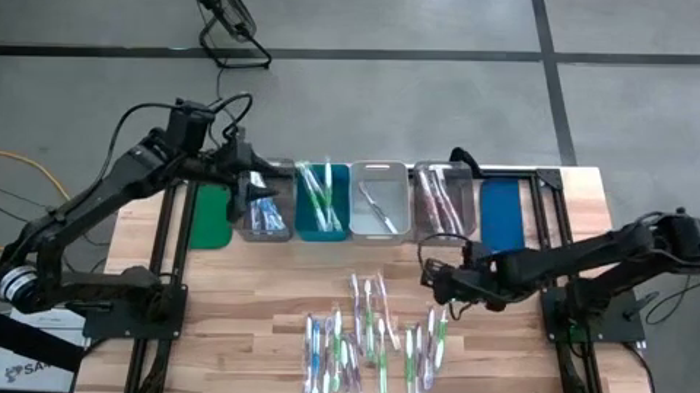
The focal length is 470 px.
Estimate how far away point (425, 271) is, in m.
0.91
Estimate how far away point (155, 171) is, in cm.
73.5
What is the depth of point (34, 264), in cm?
70.8
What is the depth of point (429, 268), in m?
0.90
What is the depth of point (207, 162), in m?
0.81
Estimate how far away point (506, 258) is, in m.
0.77
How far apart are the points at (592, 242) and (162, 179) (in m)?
0.68
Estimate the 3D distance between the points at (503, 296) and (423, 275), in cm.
18.4
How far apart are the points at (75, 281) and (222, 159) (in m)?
0.31
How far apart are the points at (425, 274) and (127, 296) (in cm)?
56.9
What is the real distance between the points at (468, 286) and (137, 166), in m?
0.57
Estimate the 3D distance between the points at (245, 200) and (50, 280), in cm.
32.0
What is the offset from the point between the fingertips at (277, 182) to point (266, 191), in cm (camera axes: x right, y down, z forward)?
-1.7, 2.1, -3.4
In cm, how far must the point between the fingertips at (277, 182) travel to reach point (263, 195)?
4.4
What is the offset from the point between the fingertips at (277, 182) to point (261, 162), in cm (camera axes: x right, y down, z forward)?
-2.8, -3.7, -1.9
